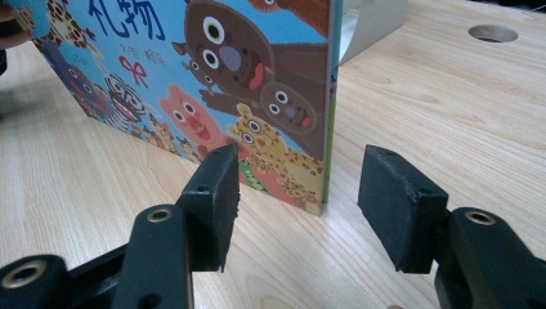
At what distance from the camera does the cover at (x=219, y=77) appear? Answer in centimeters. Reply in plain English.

The cover at (x=219, y=77) is at a depth of 15.1 centimeters.

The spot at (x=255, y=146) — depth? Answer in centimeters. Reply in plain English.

Relative to the camera, the spot at (x=255, y=146) sits at a depth of 17.4 centimeters.

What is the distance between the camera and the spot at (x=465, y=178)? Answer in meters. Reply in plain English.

Measured from the camera, the spot at (x=465, y=178) is 0.197 meters away.

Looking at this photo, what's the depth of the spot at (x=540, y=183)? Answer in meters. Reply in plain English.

Along the camera's viewing axis, the spot at (x=540, y=183) is 0.187 meters out.

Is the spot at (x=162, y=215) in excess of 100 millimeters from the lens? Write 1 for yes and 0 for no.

0

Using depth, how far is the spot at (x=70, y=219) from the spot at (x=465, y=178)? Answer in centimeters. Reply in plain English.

Straight-line distance, the spot at (x=70, y=219) to the spot at (x=465, y=178): 28.8 centimeters.

